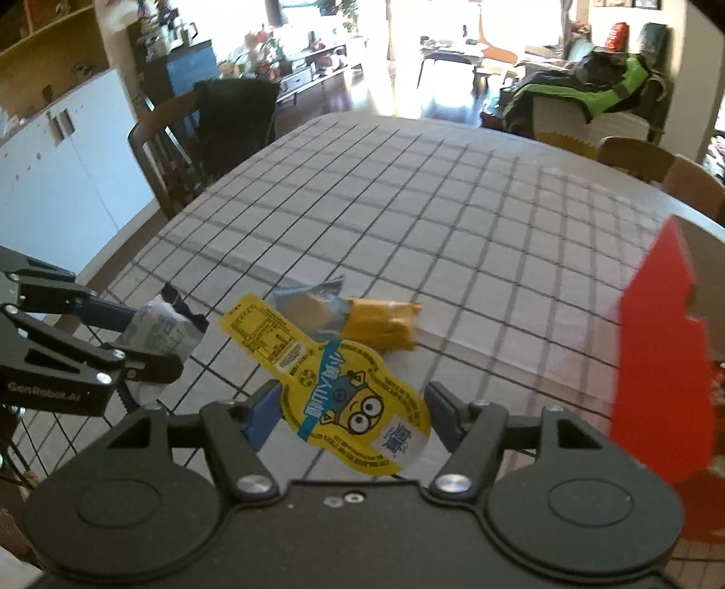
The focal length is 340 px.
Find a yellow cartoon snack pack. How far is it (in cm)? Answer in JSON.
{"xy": [340, 399], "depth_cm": 13.4}
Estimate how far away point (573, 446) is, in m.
0.069
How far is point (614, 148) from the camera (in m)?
0.481
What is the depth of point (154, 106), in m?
1.518
